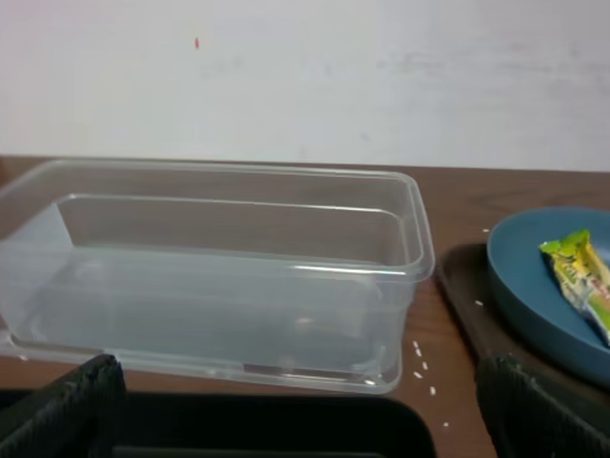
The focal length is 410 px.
For 'the gripper does not have the snack wrapper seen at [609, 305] on its ___ side' to be inaccurate in the camera view, which word goes in the blank, left or right?
1. right
2. left
-> 1.
Turning the photo upside down by spinning it 180 degrees, on which side would the snack wrapper appear, left or right?
1. left
2. right
-> 1.
